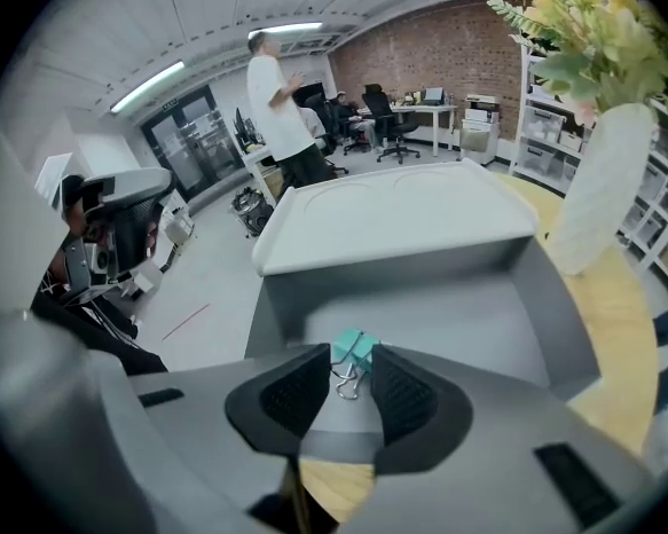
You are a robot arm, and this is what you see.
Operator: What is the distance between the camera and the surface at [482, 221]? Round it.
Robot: Somewhere near 4 inches.
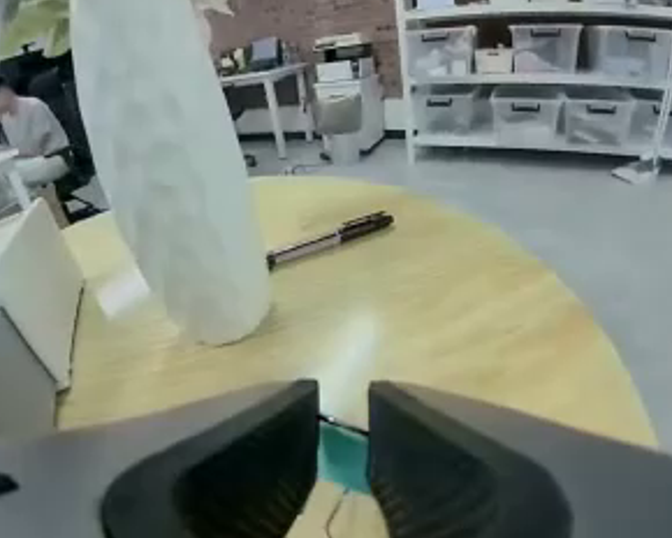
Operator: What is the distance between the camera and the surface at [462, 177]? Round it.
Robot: Somewhere near 80 inches.
